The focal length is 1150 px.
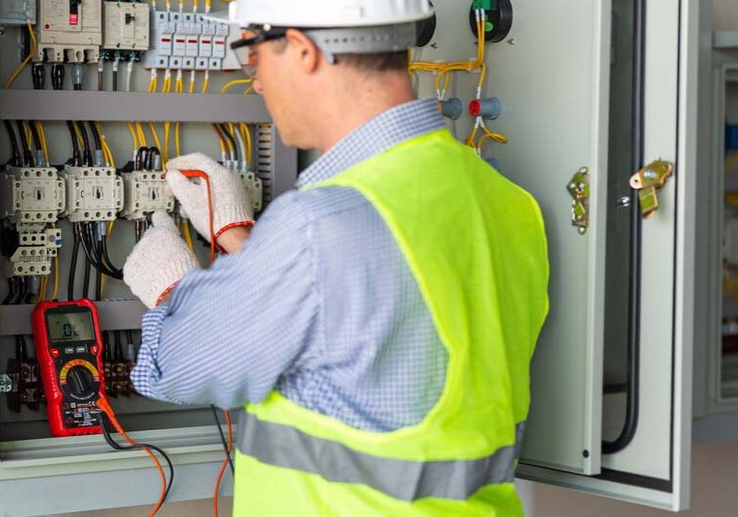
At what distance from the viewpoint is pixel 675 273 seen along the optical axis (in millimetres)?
1651

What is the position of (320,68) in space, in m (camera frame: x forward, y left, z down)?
(1.42, 0.06, -0.23)

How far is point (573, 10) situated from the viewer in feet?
5.60

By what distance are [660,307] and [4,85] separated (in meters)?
1.18

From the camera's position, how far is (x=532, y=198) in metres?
1.62

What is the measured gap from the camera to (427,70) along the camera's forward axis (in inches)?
79.7

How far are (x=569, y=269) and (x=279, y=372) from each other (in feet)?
1.80

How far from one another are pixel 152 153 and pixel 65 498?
65cm

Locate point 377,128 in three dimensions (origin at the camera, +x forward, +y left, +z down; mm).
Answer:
(1401, -11, -158)

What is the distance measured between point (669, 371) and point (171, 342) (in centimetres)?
72

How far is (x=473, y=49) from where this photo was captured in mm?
1978

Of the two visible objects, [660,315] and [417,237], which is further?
[660,315]

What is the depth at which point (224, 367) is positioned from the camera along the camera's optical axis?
4.50 ft

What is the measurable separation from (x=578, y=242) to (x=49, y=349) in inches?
35.7

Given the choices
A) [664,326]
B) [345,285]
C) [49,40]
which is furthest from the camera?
[49,40]

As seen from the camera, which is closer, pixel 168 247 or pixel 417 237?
pixel 417 237

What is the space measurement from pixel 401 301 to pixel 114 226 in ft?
3.19

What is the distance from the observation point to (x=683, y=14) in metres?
1.63

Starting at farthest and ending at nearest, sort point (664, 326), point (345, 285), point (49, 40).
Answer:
1. point (49, 40)
2. point (664, 326)
3. point (345, 285)

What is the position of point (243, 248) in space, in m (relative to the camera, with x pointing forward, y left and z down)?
(1.37, 0.15, -0.01)

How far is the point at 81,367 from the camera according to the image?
196cm

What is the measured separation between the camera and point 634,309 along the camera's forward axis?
5.65ft

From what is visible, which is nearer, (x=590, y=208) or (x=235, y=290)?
(x=235, y=290)
